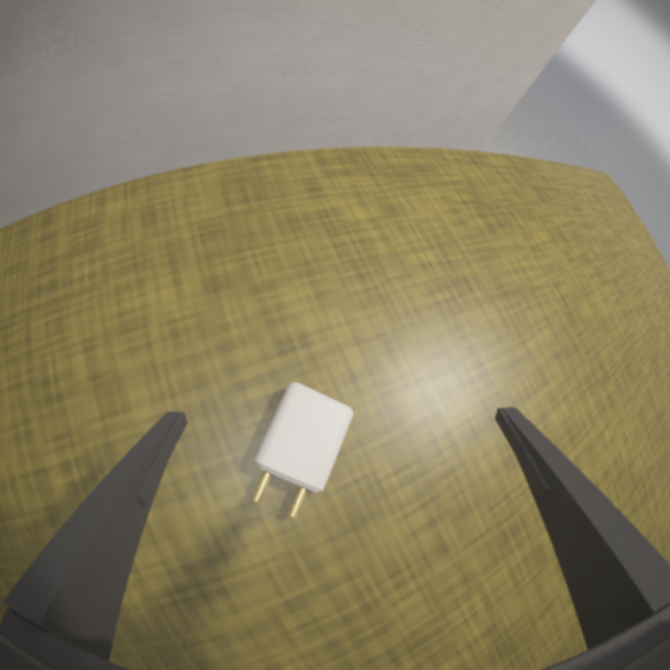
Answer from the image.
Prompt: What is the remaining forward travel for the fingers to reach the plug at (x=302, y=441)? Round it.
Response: 5 cm

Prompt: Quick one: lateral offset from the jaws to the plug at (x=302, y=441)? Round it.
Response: Left by 2 cm

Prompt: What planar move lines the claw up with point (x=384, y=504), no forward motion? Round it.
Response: Right by 2 cm, down by 9 cm

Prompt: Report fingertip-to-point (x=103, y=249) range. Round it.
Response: 19 cm

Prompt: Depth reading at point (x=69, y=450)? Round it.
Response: 13 cm

